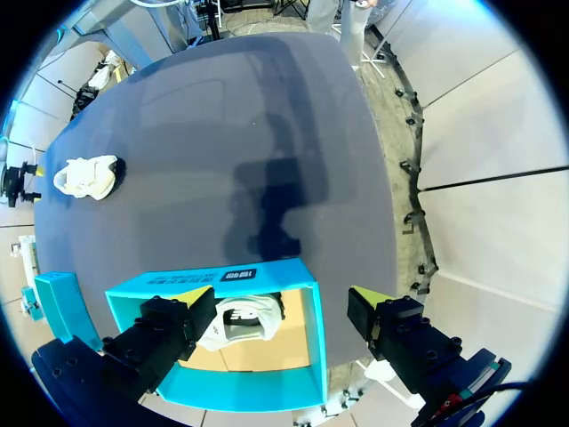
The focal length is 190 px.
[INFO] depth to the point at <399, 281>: 121.8 centimeters
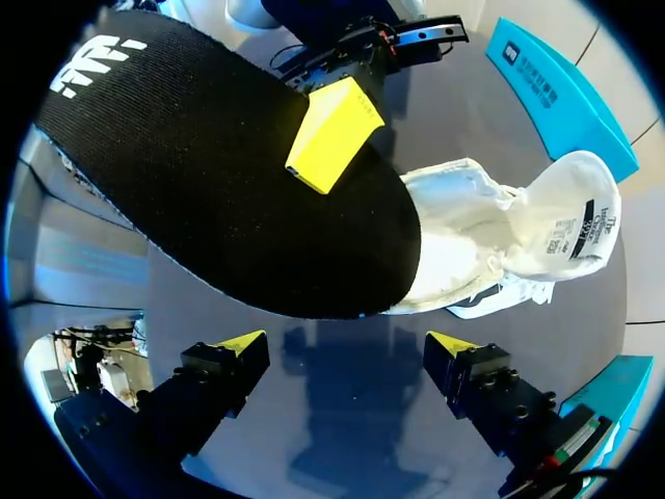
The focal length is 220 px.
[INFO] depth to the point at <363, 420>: 17.9 centimeters
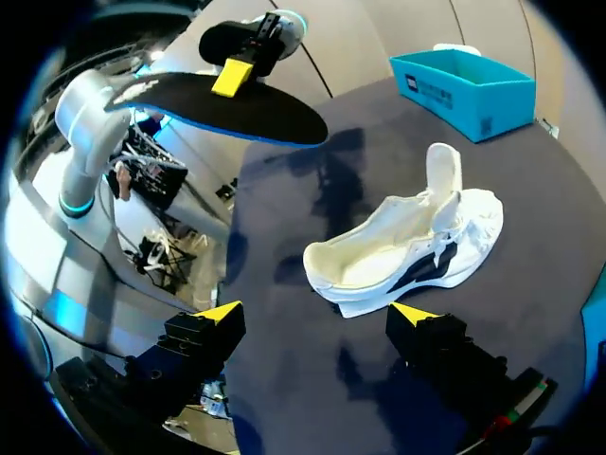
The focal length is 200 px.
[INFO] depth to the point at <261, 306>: 33.9 centimeters
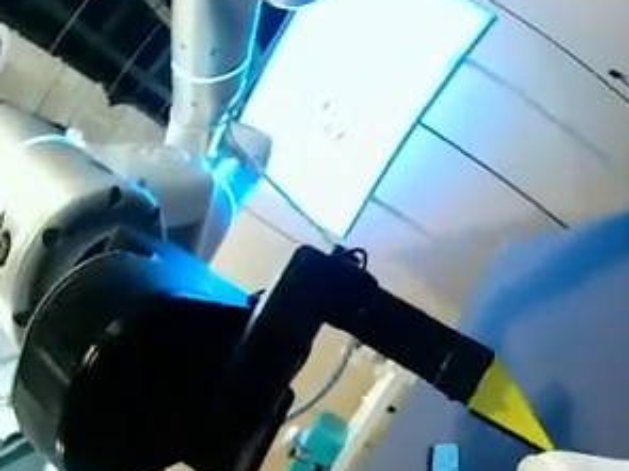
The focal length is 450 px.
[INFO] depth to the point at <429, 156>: 208.0 centimeters
